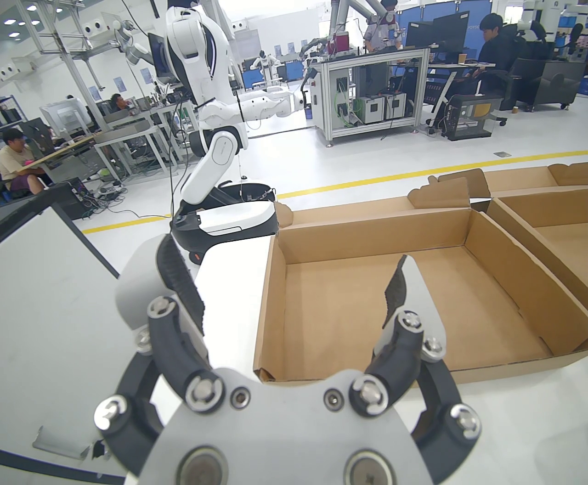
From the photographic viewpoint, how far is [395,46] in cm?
245.8

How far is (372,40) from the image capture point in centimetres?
248.1

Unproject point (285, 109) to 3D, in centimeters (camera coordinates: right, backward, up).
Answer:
(-0.1, -98.1, 61.8)

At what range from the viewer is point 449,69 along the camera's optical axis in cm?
226.6

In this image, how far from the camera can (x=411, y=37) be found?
2.525m

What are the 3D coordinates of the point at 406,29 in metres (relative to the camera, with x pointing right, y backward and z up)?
(1.695, -2.844, 3.054)

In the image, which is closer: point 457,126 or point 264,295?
point 264,295

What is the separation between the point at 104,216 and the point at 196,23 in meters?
2.610

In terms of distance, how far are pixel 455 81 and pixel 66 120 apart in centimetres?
507.0

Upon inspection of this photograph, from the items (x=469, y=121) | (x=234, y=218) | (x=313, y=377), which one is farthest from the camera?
(x=469, y=121)

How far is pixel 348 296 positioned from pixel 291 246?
124 mm

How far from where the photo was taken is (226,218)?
1319 millimetres

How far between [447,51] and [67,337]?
144.87 inches

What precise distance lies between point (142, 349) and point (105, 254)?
8.145 feet

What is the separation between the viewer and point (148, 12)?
367.0cm

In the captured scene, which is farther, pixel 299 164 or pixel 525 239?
pixel 299 164

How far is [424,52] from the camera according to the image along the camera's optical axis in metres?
2.253

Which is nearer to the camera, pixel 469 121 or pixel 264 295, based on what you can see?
pixel 264 295

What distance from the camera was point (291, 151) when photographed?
2.987 m

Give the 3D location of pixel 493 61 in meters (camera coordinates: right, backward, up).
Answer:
(2.406, -2.242, 2.136)

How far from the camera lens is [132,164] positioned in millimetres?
3655

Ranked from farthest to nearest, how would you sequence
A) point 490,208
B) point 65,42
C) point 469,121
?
point 65,42 > point 469,121 > point 490,208

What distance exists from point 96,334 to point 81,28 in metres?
4.832
